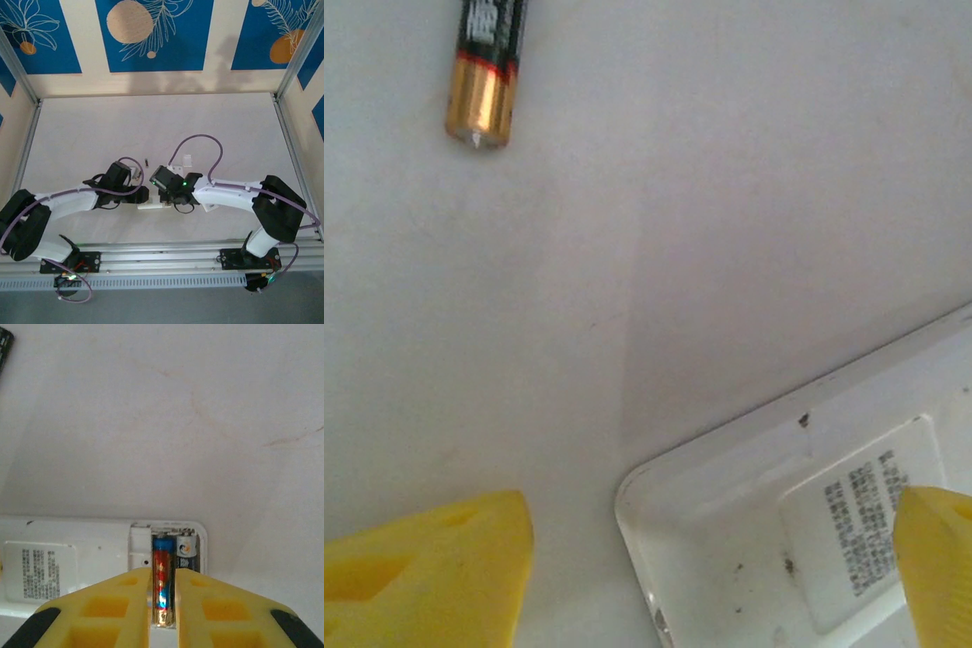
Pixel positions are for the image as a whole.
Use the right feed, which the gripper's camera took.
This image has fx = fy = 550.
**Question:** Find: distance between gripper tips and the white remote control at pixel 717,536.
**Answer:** 6 mm

